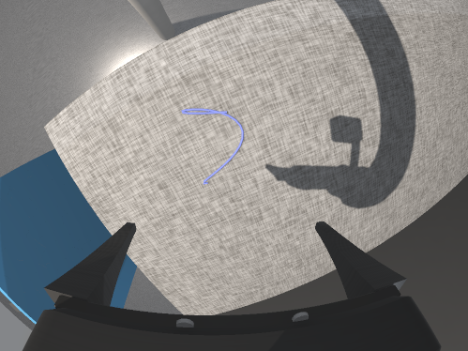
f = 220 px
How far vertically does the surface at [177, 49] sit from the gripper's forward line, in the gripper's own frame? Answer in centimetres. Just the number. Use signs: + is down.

-13

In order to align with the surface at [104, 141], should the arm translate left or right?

left

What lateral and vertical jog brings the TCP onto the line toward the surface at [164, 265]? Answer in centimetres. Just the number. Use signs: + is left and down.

[10, 24]

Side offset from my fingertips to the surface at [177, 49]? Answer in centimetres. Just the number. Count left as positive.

5

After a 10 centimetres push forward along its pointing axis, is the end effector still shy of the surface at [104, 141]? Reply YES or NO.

YES

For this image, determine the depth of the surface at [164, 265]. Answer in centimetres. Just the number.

40

